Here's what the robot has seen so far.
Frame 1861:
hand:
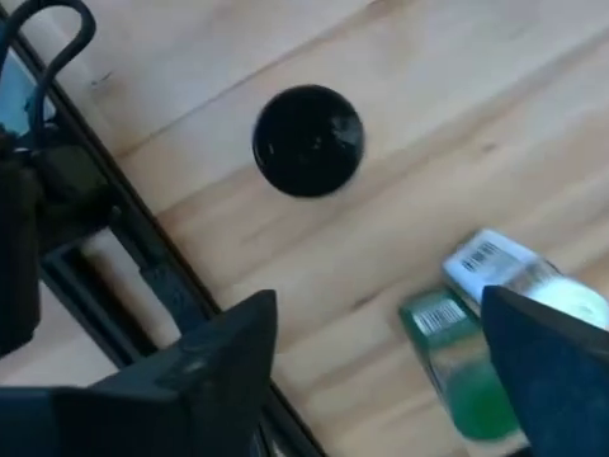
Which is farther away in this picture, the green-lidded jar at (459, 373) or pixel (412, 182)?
Pixel (412, 182), by depth.

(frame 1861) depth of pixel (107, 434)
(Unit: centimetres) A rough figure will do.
4 centimeters from the camera.

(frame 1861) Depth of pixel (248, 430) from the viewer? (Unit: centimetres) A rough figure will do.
Somewhere near 8 centimeters.

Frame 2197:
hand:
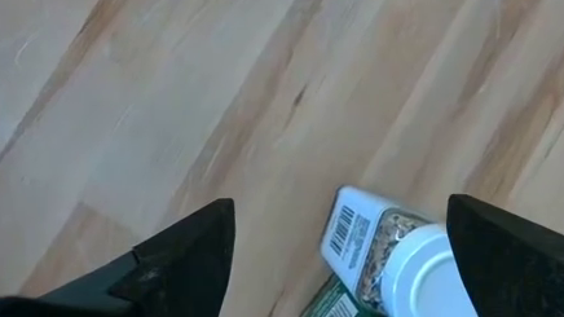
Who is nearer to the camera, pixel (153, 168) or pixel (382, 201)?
Looks like pixel (382, 201).

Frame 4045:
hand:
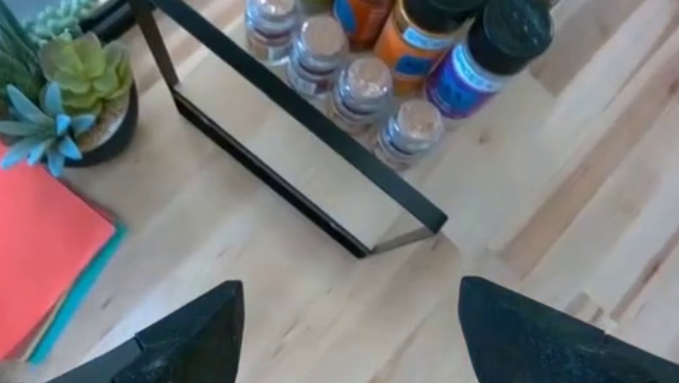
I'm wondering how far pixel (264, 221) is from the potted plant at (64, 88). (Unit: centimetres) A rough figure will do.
About 18 centimeters, straight-line.

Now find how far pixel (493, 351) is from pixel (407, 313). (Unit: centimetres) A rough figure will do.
30 centimeters

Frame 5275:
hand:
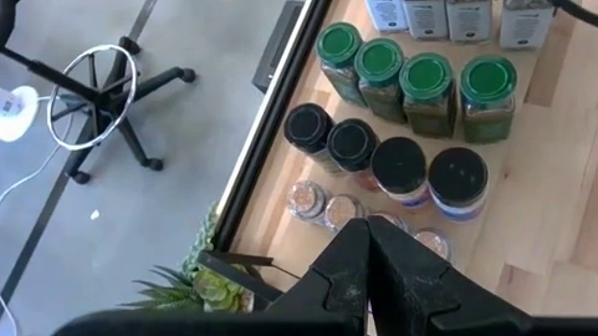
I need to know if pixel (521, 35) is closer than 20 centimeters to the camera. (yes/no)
no

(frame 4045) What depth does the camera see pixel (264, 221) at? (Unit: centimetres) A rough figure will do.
About 38 centimeters.

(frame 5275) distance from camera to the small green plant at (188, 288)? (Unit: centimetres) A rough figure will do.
That's 45 centimeters.

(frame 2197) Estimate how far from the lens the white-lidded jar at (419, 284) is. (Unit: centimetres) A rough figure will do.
I'd say 14 centimeters.

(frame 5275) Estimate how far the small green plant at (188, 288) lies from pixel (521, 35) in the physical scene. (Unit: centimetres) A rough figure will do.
My estimate is 44 centimeters.

